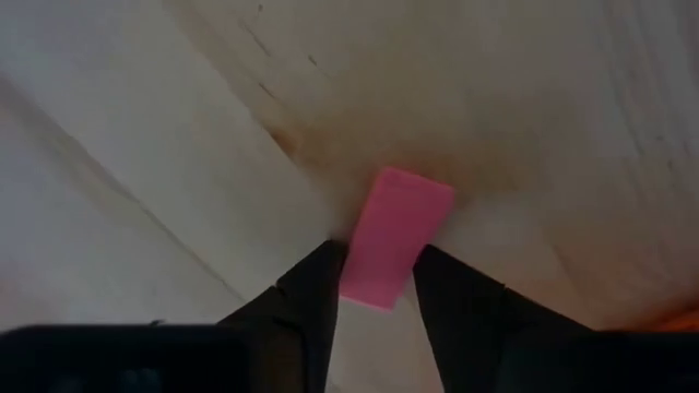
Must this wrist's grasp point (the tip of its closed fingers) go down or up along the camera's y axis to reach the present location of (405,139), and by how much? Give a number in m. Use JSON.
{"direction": "up", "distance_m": 0.036}

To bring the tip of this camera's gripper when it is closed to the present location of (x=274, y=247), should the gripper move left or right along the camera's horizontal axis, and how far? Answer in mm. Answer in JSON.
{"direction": "left", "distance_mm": 35}

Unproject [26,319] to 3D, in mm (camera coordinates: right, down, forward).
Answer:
(-118, 44, 127)

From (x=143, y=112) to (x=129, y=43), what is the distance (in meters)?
0.018

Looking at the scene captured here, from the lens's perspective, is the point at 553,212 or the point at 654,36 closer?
the point at 654,36

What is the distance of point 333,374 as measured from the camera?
139mm

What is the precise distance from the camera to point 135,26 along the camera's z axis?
0.088 metres

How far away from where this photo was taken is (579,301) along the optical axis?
0.403 feet

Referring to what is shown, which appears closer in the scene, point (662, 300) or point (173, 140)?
point (173, 140)

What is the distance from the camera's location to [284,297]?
2.71 inches

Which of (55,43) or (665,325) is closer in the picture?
(55,43)

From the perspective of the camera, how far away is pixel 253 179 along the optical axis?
4.13 inches

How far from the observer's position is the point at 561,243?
113 mm

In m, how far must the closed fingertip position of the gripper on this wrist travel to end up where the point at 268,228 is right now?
0.038

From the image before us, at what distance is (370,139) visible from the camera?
10.0 centimetres

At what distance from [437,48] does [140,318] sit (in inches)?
5.29

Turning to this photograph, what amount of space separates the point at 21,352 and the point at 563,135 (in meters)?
0.117

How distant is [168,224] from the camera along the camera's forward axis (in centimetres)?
11.1

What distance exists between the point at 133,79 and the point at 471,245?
0.358ft

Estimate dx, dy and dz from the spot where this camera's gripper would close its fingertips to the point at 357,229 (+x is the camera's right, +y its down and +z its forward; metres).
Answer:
(-0.008, -0.010, -0.003)

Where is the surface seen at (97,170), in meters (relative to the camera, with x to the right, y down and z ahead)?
(-0.075, -0.008, 0.104)

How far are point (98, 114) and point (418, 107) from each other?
0.290 feet

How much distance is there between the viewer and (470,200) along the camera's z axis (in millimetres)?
108

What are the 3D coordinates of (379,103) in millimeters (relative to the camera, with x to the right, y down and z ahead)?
(8, -26, 96)
